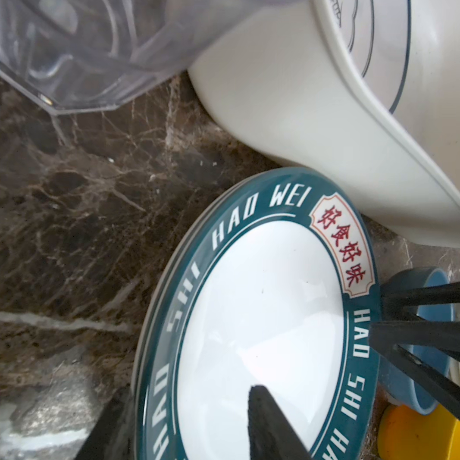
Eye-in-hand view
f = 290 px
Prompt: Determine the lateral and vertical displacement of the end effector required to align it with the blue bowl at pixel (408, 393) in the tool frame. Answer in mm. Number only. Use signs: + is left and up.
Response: -172, -114

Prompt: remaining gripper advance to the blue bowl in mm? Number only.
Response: 88

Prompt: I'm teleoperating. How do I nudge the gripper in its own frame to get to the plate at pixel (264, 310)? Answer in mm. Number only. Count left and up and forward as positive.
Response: -44, -21, 71

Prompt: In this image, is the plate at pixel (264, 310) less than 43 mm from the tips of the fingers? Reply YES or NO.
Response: NO

